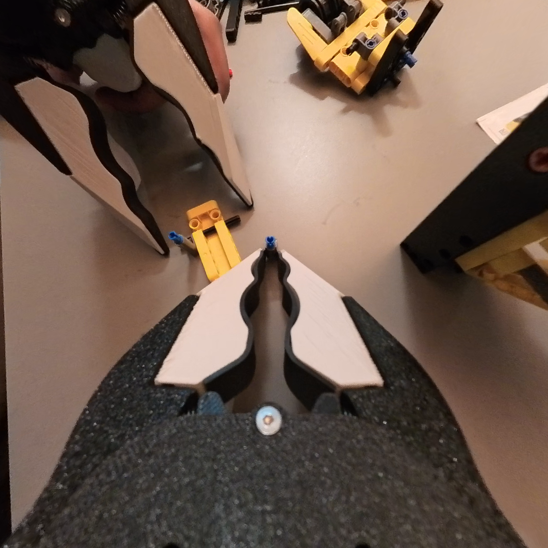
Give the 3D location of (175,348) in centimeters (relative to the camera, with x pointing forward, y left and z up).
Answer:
(7.3, 3.1, -2.4)

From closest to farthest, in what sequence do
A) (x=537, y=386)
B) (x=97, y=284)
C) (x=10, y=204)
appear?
(x=537, y=386) → (x=97, y=284) → (x=10, y=204)

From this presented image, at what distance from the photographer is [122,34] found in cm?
11.4

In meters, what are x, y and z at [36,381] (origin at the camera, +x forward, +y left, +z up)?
(0.156, 0.161, -0.073)

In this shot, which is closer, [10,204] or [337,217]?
[337,217]

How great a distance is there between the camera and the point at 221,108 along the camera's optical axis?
12.9 cm

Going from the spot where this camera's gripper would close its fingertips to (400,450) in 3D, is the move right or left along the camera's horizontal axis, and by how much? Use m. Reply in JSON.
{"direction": "right", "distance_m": 0.026}

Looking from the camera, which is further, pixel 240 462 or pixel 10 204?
pixel 10 204

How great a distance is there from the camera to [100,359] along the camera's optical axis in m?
0.15

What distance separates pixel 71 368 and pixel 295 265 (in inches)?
6.59

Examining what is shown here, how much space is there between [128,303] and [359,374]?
15.9 cm

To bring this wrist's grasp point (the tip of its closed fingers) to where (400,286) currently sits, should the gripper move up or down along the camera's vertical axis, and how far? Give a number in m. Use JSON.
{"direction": "down", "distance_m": 0.022}

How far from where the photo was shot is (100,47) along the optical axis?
0.12m

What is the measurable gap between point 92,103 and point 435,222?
192 millimetres

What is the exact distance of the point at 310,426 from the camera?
51mm

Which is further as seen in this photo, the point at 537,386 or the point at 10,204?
the point at 10,204

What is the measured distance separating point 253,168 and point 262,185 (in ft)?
0.06

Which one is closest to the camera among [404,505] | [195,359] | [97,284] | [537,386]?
[404,505]

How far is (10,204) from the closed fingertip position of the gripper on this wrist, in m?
0.23

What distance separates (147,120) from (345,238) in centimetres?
19.7

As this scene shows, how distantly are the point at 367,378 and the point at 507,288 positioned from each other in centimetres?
10.1

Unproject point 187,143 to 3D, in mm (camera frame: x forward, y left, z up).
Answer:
(189, 71, 107)

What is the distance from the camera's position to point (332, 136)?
174 mm

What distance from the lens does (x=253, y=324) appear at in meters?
0.15

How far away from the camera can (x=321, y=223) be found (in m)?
0.16

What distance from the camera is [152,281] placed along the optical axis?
163 mm

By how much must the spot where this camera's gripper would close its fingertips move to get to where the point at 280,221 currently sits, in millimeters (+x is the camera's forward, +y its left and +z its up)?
(10, -5, 23)
